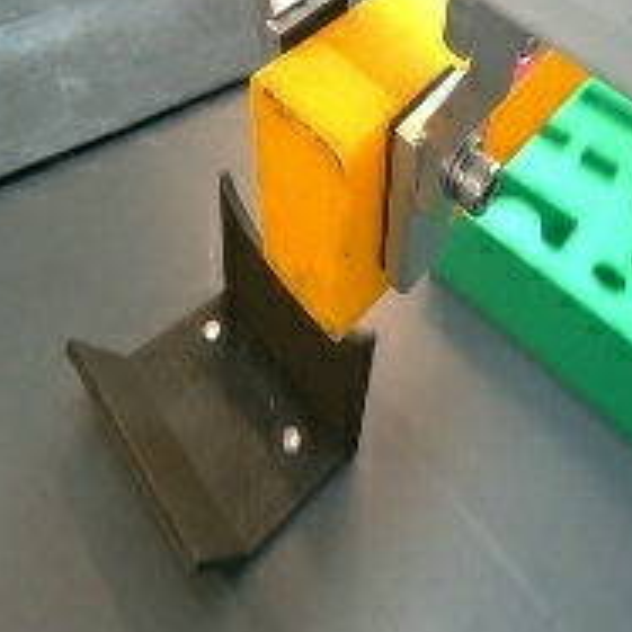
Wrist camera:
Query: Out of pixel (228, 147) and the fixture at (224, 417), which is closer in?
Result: The fixture at (224, 417) is nearer the lens.
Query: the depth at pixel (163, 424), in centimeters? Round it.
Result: That's 29 cm.
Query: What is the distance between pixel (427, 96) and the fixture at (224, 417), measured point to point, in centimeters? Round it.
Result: It's about 21 cm.
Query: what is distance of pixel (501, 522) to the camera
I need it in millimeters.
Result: It's about 283 mm away.
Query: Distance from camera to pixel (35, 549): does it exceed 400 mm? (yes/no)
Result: No.
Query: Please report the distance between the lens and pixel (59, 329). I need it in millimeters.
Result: It's roughly 331 mm from the lens.
